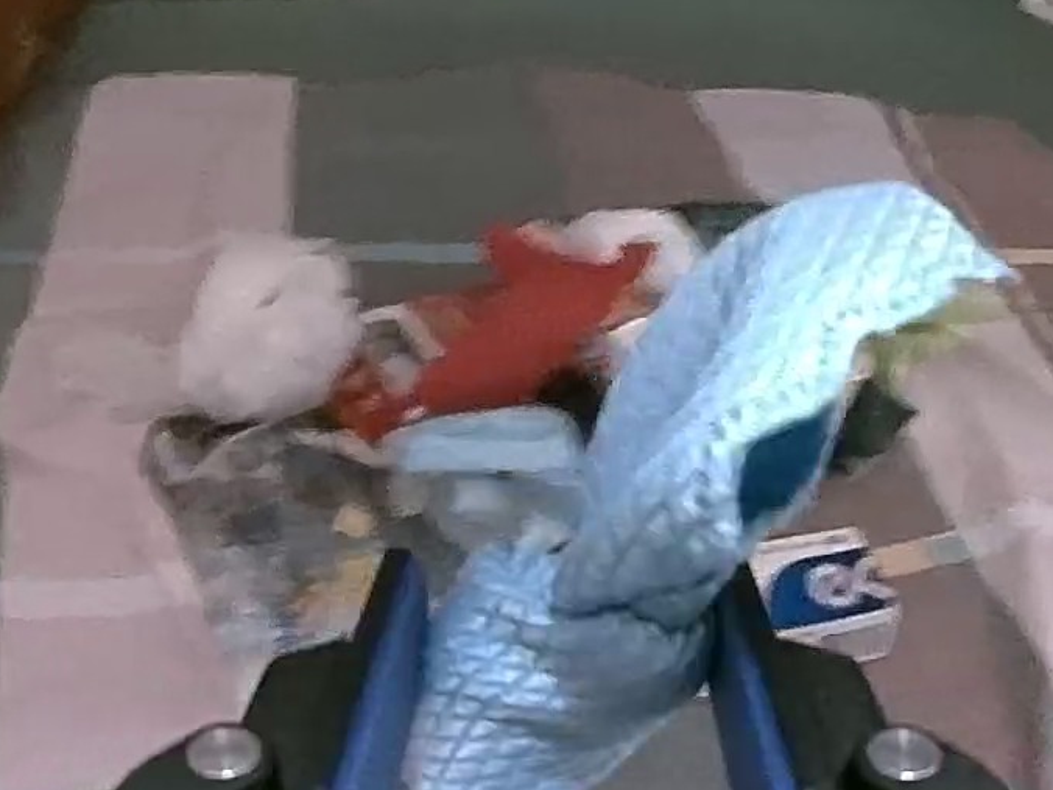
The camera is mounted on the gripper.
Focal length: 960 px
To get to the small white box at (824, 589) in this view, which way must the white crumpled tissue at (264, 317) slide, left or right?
Right.
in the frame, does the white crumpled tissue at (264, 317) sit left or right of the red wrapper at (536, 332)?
Left.
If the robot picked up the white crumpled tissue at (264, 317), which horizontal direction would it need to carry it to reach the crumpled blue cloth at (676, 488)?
Right.
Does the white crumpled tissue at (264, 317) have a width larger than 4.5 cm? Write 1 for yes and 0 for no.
1
